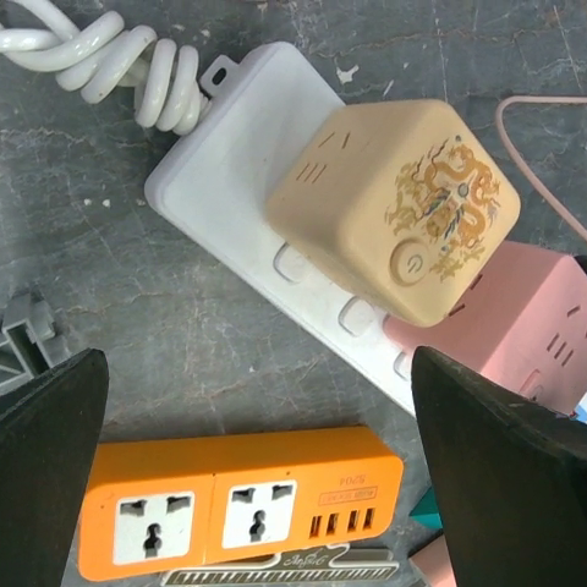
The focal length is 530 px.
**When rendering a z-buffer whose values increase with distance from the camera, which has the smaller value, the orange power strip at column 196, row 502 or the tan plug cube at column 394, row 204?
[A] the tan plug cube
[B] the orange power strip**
A

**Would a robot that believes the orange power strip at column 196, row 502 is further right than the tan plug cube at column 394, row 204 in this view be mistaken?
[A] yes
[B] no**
A

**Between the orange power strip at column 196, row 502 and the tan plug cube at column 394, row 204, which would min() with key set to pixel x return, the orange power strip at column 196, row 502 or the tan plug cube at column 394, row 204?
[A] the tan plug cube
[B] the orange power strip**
B

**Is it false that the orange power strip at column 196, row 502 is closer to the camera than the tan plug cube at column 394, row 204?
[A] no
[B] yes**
B

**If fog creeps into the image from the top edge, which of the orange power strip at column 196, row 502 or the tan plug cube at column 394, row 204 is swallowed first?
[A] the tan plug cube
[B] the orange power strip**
A

